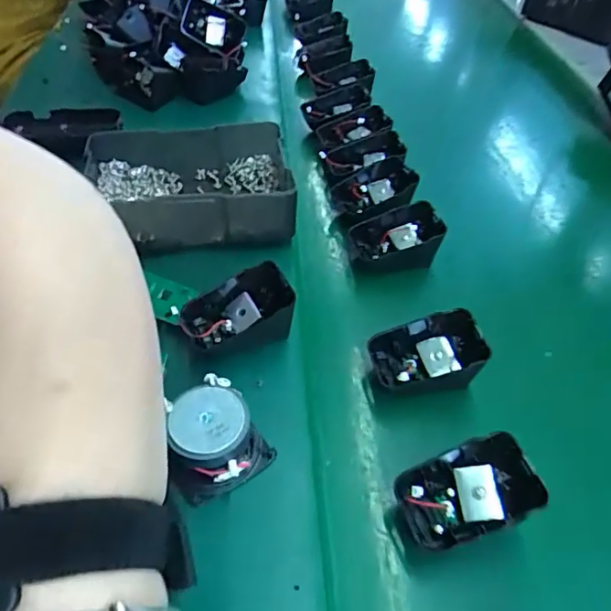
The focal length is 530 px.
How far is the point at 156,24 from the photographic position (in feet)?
2.108

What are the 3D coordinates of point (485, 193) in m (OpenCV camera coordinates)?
(0.662, -0.413, 1.964)

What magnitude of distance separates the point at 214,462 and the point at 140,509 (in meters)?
0.094

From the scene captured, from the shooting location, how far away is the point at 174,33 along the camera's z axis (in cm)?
59.6

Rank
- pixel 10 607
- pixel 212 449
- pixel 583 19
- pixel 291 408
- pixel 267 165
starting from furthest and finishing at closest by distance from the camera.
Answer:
1. pixel 583 19
2. pixel 267 165
3. pixel 291 408
4. pixel 212 449
5. pixel 10 607

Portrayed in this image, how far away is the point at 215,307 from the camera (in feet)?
1.165

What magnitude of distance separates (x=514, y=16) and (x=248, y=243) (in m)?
0.741

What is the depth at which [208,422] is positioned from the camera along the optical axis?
27.6cm

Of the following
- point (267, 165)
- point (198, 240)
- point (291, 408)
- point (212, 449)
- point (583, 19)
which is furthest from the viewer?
point (583, 19)

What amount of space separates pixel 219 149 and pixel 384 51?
3.460 feet

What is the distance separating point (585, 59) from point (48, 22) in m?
0.940

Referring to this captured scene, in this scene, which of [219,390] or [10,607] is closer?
[10,607]

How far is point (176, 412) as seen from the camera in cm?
27.9

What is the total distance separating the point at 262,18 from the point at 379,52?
704mm

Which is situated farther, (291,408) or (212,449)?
(291,408)

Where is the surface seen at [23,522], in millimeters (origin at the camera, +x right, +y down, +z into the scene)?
(-79, 61, 148)

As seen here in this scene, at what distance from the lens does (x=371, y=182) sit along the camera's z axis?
1.543 feet

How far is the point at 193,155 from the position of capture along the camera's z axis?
1.603 feet

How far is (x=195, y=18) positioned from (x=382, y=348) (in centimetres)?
45.1

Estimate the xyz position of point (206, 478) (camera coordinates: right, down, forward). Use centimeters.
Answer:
(-5.2, 9.0, 27.8)

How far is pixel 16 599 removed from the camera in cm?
14.1

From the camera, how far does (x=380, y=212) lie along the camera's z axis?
43.1 centimetres

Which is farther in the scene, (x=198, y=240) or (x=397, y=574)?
(x=198, y=240)
